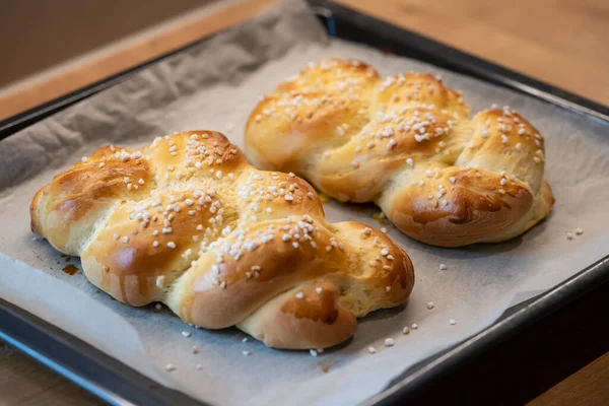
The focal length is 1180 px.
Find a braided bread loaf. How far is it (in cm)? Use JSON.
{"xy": [219, 241], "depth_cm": 74.0}
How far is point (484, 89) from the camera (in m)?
0.968
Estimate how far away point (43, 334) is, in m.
0.699
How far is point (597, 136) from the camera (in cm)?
90.8
